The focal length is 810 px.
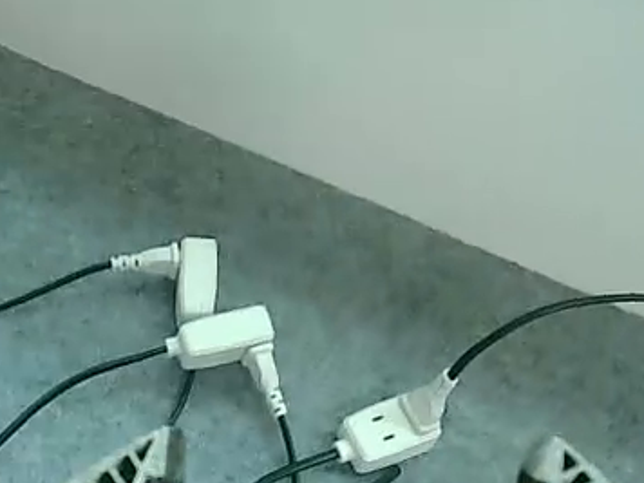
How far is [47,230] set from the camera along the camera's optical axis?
48.6 centimetres

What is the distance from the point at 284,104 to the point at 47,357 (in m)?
0.22

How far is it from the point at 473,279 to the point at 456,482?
147mm

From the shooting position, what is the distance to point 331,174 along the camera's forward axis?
1.848 feet

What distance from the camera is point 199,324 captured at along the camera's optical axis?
42.2cm

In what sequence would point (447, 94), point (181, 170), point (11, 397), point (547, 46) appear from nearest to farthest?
point (11, 397)
point (547, 46)
point (447, 94)
point (181, 170)

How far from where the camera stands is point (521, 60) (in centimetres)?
46.6

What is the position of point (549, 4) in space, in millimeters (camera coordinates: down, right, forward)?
(-121, 115, 440)

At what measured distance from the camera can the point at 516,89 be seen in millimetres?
479

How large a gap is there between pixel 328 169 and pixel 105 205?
15.3 cm

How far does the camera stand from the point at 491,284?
54.4 cm

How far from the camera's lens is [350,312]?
50.1 centimetres

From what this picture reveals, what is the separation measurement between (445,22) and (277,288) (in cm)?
17.9

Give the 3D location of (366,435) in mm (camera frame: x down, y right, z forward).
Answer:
(102, 23, 426)

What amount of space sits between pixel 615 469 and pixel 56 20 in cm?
45.4

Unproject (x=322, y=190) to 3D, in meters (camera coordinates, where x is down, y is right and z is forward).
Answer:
(-0.035, 0.000, 0.563)

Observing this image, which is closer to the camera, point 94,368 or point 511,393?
point 94,368

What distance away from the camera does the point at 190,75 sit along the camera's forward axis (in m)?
0.55

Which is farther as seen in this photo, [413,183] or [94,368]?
[413,183]

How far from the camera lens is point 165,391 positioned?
0.43 m

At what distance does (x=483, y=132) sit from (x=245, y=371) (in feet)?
0.66

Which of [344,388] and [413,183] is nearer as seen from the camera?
[344,388]

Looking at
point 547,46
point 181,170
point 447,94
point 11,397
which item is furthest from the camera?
point 181,170
